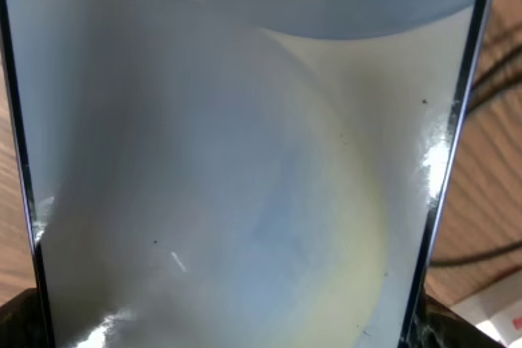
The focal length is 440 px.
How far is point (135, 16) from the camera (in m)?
0.066
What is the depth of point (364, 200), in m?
0.076
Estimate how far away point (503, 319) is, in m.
0.332
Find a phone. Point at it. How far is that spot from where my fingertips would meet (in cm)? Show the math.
Where the fingertips would meet: at (229, 313), depth ≈ 9.5 cm
Phone: at (240, 51), depth ≈ 6.8 cm
Forward = object depth − fingertip depth = 6.8 − 9.5 = -2.7 cm
Right of the fingertips ≈ 0.2 cm
Down from the fingertips ≈ -5.1 cm
Total distance = √(forward² + right² + down²) = √((-2.7)² + 0.2² + (-5.1)²) = 5.8 cm
